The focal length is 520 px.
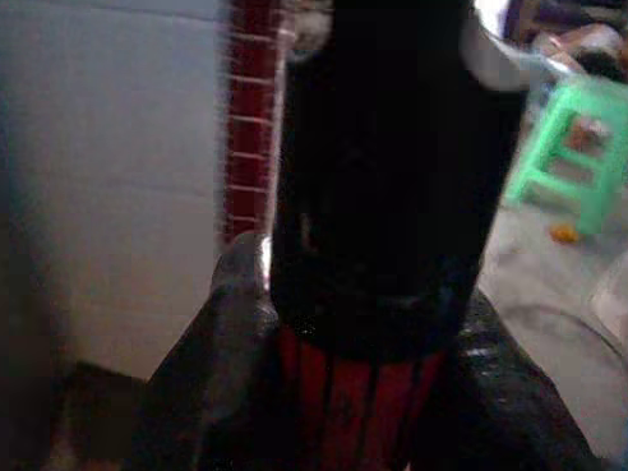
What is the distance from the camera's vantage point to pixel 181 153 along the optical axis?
0.68 metres

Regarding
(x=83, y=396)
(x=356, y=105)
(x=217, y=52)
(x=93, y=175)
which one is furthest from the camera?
(x=83, y=396)

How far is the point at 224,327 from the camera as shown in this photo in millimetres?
65

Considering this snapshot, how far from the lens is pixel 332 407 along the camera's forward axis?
63 mm

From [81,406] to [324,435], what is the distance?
94.7 cm

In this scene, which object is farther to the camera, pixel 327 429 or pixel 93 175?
pixel 93 175

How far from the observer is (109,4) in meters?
0.57

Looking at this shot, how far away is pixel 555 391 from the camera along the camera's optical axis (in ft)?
0.21

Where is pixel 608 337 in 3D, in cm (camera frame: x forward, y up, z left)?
(127.7, -24.6, -70.8)

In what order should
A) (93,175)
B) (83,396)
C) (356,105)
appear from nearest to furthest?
(356,105)
(93,175)
(83,396)

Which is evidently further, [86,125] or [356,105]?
[86,125]

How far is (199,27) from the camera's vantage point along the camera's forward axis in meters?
0.58

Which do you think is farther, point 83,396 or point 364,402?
point 83,396

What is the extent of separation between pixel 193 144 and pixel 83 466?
1.905ft

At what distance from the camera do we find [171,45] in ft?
1.95

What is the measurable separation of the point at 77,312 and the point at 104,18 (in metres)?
0.51

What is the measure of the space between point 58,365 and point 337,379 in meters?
0.87

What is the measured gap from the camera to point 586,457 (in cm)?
5.8

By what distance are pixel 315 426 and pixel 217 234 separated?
2.292ft

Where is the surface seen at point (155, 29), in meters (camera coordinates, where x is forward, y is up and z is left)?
(0.585, 0.233, 0.180)

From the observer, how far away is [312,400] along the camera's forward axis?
64 millimetres

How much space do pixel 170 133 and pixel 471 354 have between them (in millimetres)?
646

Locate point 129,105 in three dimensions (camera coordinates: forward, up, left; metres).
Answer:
(0.642, 0.162, 0.229)
